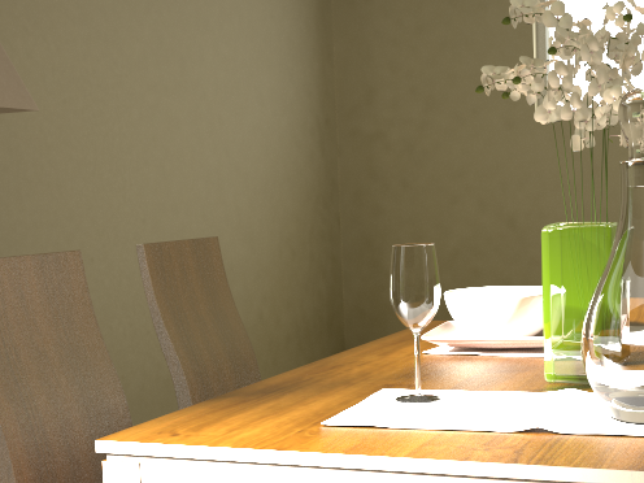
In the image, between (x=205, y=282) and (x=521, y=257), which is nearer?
(x=205, y=282)

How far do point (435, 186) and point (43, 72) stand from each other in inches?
131

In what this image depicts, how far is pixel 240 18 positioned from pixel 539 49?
2006 millimetres

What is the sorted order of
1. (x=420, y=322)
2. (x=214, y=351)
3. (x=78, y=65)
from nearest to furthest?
(x=420, y=322)
(x=214, y=351)
(x=78, y=65)

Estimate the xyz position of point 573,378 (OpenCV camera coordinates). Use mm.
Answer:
(395, 216, 1801)

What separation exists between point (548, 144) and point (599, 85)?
5643 millimetres

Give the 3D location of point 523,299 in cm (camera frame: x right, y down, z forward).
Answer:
(38, 11, 215)

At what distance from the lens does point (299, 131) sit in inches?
289

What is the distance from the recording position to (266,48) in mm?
6937

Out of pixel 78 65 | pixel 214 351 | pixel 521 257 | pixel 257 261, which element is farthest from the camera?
pixel 521 257

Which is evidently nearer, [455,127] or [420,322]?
[420,322]

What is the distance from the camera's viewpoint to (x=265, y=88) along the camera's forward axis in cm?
691

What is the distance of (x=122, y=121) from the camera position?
550cm

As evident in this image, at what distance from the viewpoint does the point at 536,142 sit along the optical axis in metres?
7.35

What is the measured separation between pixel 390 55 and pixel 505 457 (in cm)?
657

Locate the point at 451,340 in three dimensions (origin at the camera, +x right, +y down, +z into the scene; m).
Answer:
(0.24, 0.19, 2.16)

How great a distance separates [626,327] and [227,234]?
5088 mm

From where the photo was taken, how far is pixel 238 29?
6.60 metres

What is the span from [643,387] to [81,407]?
1.05 metres

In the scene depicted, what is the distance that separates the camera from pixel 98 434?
2.08 meters

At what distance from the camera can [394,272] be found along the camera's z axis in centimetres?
168

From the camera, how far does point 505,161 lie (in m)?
7.44
